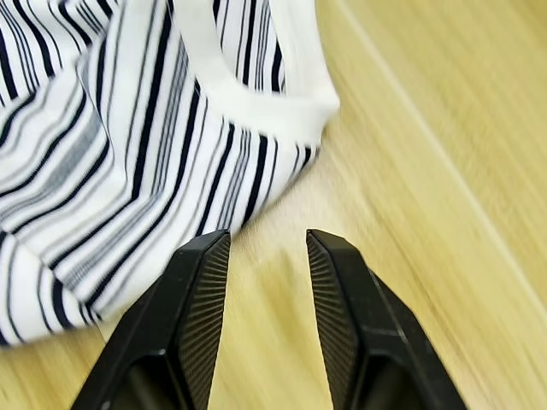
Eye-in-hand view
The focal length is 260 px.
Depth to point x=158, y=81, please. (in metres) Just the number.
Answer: 0.130
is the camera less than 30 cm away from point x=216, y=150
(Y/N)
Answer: Y
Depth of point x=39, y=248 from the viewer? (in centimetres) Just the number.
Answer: 11.8
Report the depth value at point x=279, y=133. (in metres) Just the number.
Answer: 0.133
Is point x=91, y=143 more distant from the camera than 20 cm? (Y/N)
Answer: N
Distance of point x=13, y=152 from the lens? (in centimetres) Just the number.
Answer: 12.1
